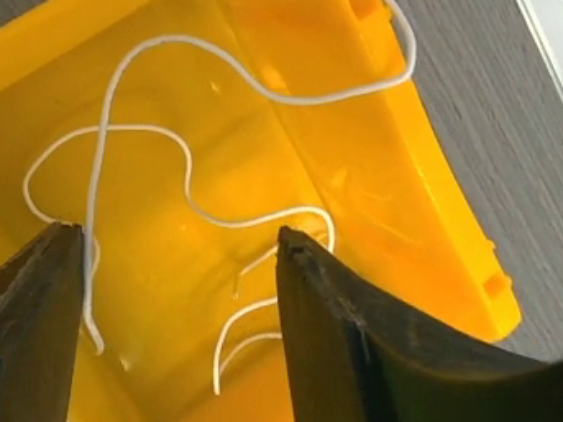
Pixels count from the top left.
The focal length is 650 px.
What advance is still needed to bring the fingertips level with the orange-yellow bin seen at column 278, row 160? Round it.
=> 3 inches
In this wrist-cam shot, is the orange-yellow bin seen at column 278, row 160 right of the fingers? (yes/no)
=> yes
